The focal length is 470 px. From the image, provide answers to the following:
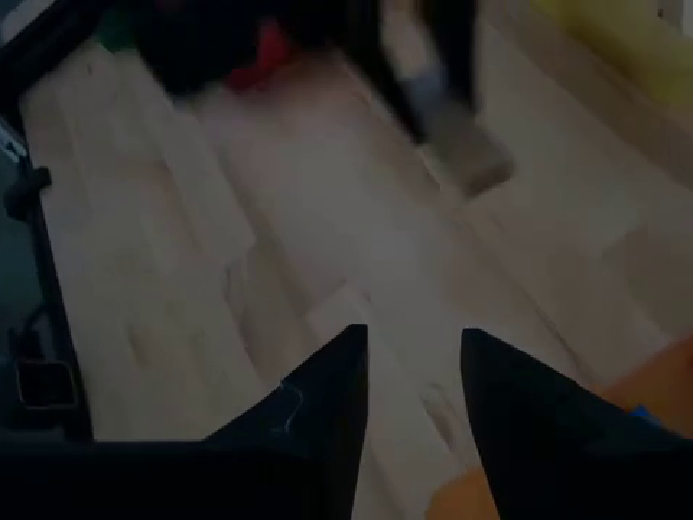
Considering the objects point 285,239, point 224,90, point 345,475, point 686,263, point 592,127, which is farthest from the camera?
point 224,90

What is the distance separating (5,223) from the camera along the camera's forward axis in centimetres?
53.3

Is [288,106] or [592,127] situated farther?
[288,106]

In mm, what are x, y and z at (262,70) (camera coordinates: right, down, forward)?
(-77, -176, 439)

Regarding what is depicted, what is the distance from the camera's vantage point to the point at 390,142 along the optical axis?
14.37 inches

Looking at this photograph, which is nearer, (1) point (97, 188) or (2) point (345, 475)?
(2) point (345, 475)

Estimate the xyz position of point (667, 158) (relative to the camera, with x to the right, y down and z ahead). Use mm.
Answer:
(200, -64, 279)

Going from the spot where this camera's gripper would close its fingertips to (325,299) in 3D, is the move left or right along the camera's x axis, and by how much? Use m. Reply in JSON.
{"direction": "left", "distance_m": 0.032}

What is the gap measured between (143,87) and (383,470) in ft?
1.505

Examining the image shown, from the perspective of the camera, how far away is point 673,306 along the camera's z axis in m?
0.252

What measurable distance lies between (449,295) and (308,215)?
5.17 inches

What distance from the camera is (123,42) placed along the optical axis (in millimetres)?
556

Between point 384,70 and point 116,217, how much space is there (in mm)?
360

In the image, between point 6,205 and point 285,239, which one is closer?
point 285,239

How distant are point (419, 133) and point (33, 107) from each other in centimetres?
57.1

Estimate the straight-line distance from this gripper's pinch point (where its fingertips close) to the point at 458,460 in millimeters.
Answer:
195

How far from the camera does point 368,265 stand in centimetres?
33.7

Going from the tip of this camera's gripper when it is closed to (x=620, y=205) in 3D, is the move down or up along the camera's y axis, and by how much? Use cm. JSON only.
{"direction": "up", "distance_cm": 5.3}

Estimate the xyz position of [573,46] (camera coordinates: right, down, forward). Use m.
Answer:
(0.165, -0.155, 0.330)

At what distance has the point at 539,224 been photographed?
11.72 inches

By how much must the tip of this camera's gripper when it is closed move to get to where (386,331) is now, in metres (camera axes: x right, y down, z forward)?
(0.010, 0.029, 0.207)

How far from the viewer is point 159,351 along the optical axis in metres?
0.385

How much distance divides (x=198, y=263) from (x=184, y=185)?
0.280 feet

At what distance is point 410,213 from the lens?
0.337 metres

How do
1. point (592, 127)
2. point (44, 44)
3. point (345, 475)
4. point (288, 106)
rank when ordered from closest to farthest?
1. point (345, 475)
2. point (592, 127)
3. point (288, 106)
4. point (44, 44)

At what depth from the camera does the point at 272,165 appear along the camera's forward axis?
0.406 meters

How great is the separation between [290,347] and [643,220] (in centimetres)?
24.5
